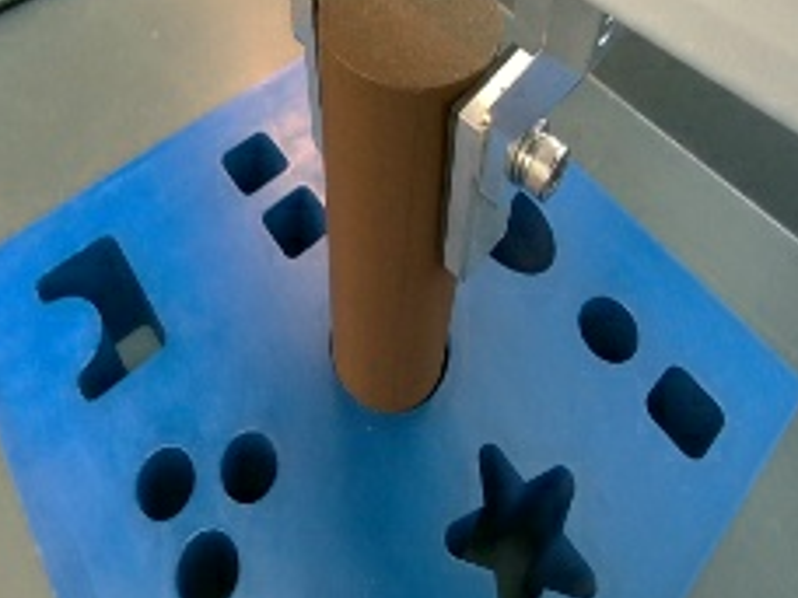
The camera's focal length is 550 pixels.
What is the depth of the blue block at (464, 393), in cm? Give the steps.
True size ~ 24.8 cm
Opposite edges: (38, 549), (719, 301)
Apparent size = sqrt((719 - 38)**2 + (549 - 301)**2) = 725 px
Depth = focal length * true size / apparent size = 550 * 24.8 / 725 = 18.8 cm
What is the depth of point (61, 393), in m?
0.19
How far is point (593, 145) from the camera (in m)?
0.33
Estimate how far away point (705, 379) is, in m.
0.20
